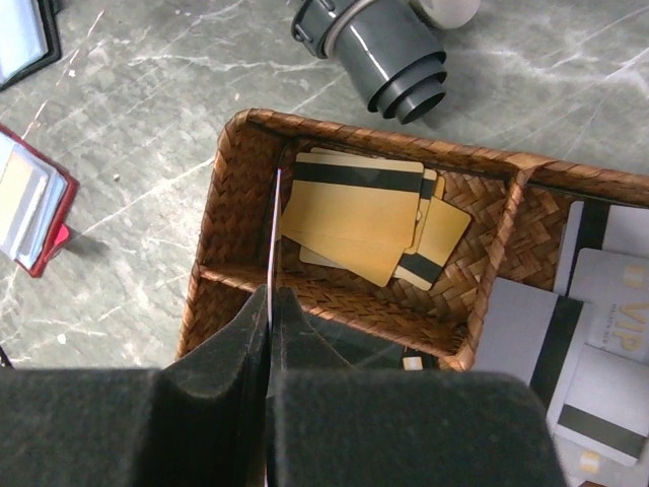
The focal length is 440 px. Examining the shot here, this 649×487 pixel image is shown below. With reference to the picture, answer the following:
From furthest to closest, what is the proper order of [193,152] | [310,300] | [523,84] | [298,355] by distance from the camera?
[193,152], [523,84], [310,300], [298,355]

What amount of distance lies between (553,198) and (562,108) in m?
0.053

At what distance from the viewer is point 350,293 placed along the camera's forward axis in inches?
11.13

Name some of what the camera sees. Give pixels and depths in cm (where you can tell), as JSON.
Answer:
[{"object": "card holder", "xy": [11, 192], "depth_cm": 39.3}, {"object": "wicker basket", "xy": [215, 223], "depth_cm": 25.3}, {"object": "credit card", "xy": [273, 234]}]

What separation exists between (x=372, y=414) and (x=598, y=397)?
10.78 inches

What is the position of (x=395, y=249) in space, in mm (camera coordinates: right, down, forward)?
(45, 4, 285)

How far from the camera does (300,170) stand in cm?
30.4

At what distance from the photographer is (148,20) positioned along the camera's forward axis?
1.160ft

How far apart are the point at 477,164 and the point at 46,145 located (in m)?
0.379

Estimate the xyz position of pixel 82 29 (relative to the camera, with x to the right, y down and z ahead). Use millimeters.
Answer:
(-218, -192, 377)

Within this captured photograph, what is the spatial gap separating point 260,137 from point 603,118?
0.647 feet

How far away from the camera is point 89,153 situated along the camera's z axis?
376 mm

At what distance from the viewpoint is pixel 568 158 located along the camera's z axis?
262 millimetres

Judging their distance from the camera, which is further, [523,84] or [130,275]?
[130,275]

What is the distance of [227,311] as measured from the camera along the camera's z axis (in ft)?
0.973

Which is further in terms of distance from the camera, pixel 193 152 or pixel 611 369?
pixel 193 152

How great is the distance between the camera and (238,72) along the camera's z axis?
0.327m

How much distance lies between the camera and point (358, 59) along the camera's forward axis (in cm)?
25.3
